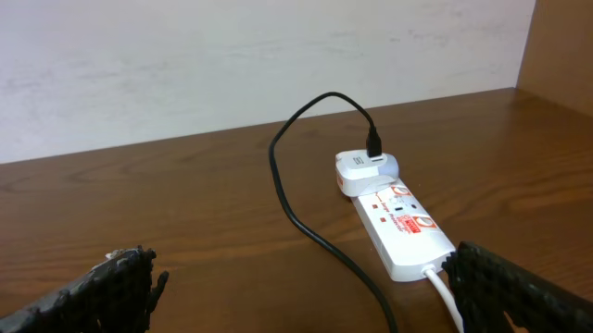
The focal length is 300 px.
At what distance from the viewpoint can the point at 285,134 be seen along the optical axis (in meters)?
0.564

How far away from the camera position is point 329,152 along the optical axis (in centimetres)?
49.0

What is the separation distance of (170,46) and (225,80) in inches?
4.23

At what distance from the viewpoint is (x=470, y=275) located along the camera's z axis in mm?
83

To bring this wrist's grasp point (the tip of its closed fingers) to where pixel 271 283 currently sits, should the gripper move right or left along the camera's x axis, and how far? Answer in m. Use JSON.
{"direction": "left", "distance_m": 0.021}

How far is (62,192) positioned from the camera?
1.548ft

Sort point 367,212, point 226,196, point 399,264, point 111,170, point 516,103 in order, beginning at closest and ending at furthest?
point 399,264 → point 367,212 → point 226,196 → point 111,170 → point 516,103

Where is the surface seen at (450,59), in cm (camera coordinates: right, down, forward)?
(32.1, -21.6, 61.0)

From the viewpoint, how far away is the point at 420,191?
37.9 cm

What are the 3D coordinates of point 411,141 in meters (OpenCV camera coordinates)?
(0.193, -0.040, 0.491)

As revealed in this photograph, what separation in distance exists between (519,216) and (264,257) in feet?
0.917

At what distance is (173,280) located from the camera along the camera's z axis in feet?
0.988

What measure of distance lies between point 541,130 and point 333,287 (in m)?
0.444

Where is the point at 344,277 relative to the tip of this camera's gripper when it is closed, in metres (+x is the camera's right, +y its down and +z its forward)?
(0.048, 0.071, 0.187)

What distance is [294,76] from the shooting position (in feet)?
1.907

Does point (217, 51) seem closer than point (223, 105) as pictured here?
Yes

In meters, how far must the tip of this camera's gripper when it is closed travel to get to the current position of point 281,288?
0.203

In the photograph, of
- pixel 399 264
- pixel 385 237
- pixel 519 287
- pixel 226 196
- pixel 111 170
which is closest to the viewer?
pixel 519 287

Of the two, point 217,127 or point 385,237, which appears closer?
point 385,237

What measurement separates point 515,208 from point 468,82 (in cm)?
39.9

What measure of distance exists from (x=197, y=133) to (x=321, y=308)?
456 mm

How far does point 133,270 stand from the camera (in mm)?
86

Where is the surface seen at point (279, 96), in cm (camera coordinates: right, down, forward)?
(-2.9, -13.6, 59.7)

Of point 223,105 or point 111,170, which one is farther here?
point 223,105

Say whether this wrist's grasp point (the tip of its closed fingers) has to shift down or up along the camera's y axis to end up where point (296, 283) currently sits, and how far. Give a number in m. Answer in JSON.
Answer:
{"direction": "down", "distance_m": 0.077}

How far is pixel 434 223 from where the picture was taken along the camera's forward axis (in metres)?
0.298

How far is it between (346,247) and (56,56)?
0.568m
